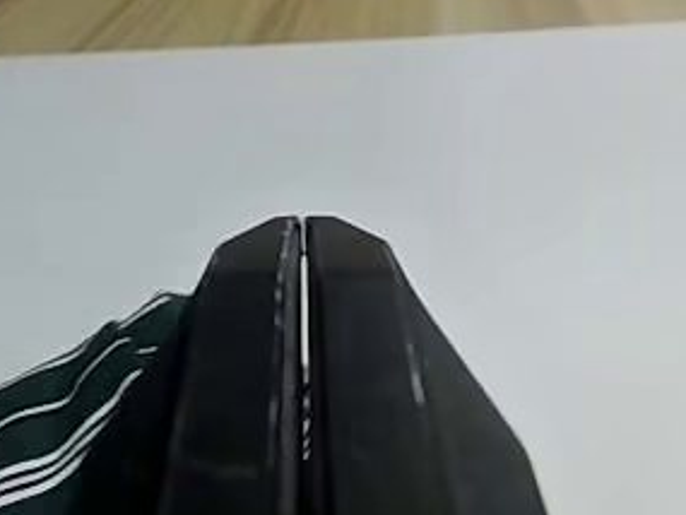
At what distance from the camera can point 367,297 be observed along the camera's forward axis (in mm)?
74

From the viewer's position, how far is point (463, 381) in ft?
0.224

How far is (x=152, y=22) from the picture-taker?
0.500 meters

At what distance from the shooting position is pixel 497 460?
0.214ft
